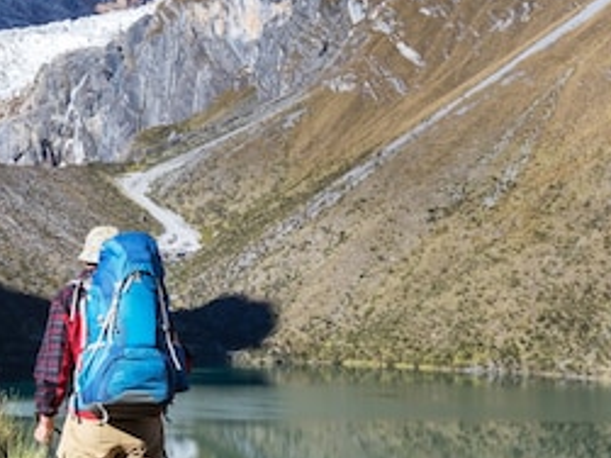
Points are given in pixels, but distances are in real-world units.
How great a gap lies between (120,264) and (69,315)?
0.70m

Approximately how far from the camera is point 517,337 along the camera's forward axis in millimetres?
79311

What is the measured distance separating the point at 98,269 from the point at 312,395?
193 ft

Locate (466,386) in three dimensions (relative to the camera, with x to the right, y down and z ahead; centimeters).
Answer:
(946, 934, 7049)

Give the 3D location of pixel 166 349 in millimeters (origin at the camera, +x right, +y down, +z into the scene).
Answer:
(-762, 658, 6208)

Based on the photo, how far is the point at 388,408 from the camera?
189 ft

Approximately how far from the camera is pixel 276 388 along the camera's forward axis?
229 feet

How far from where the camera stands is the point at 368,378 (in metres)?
75.9

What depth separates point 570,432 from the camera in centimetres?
4931

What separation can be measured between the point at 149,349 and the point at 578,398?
58799mm

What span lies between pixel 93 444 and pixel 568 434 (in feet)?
146

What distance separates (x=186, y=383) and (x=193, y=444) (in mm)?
37118

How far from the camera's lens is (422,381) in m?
74.0

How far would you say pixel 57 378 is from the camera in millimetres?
6625

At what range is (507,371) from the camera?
76.5m

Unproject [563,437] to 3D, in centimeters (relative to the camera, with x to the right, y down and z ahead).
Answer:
(1025, 832, 4797)

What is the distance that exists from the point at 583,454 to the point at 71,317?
3959 centimetres

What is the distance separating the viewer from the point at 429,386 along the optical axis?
70.6 meters
